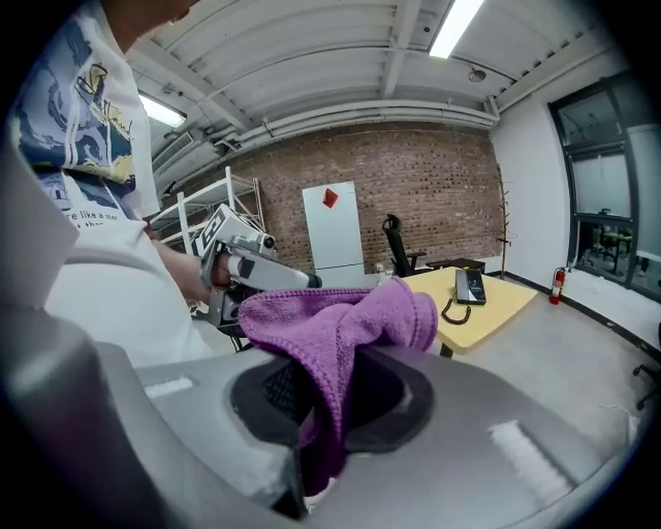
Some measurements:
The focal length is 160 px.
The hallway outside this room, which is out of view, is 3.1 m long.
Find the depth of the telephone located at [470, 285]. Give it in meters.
around 0.52m
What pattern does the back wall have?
The back wall has a pattern of rows of bricks.
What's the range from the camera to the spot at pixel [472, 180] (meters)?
around 1.68m
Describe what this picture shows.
A gripper holds a purple cloth in a room with a brick wall, a yellow-topped table and a person standing at the left.
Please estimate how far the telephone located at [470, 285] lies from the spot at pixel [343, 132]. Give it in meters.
around 2.21m
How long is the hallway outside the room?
The hallway is 3.1 m long.
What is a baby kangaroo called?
A joey
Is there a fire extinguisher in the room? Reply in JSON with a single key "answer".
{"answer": "yes"}
